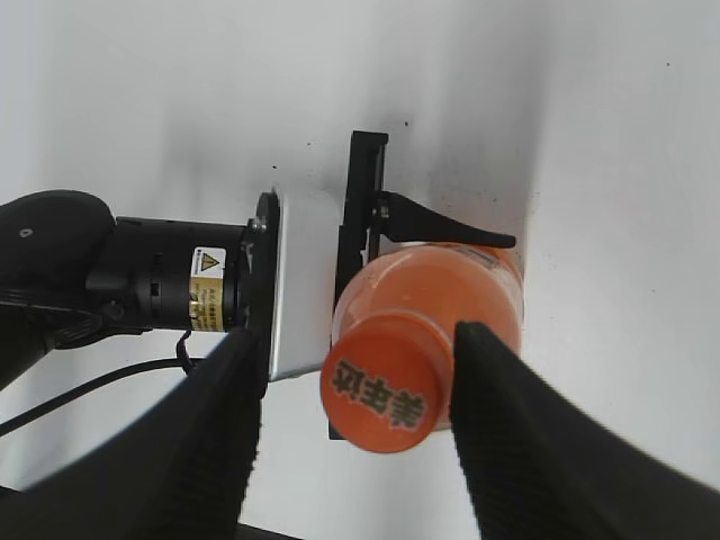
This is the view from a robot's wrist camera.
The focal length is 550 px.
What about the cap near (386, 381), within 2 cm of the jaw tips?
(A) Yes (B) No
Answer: (A)
